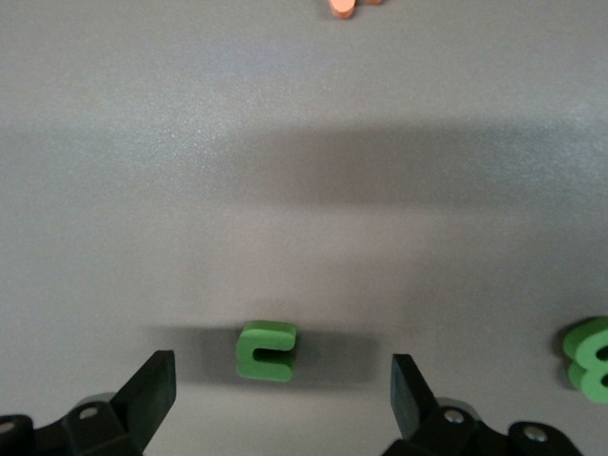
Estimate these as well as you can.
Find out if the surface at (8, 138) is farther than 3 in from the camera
yes
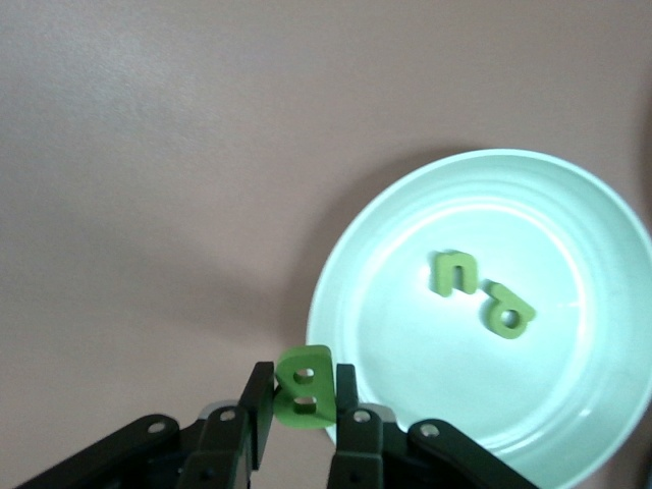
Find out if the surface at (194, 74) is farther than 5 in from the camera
yes
